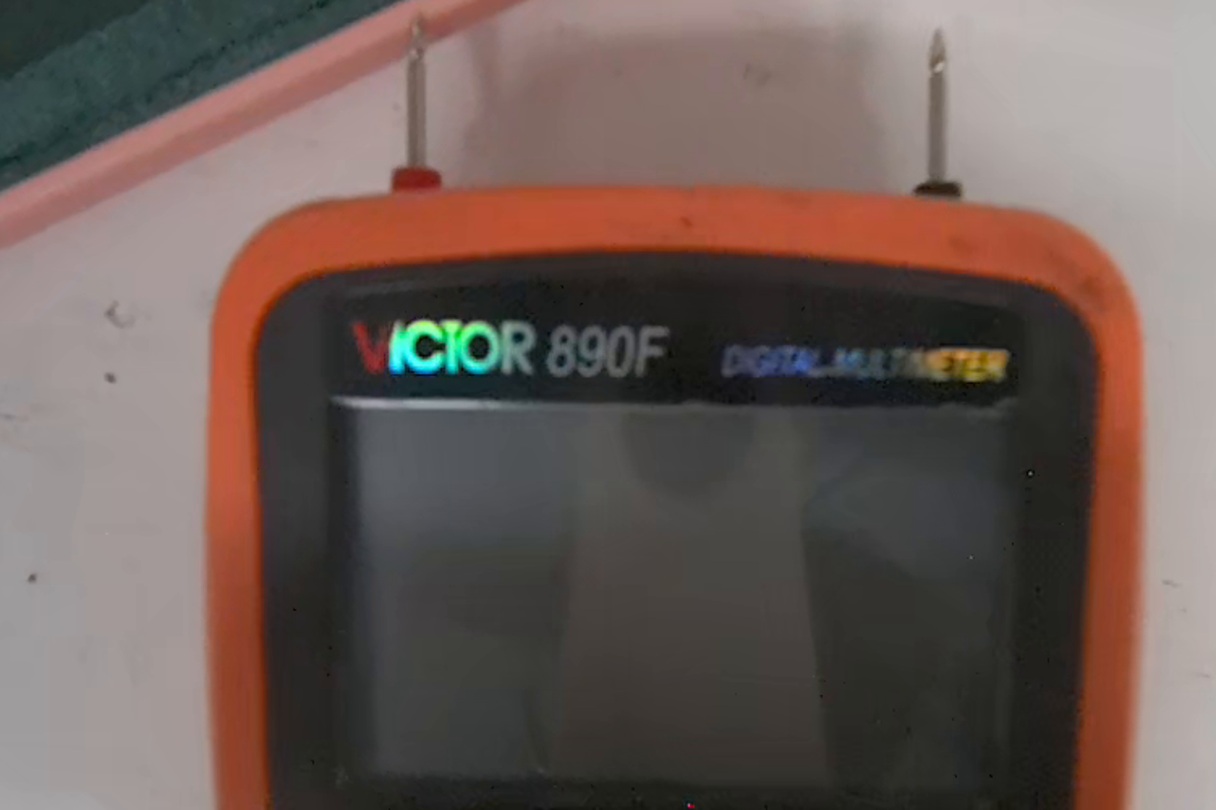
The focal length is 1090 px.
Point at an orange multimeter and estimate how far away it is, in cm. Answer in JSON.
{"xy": [680, 473], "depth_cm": 8.7}
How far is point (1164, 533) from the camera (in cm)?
13.5
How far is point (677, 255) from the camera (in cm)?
8.5
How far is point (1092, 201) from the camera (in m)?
0.13
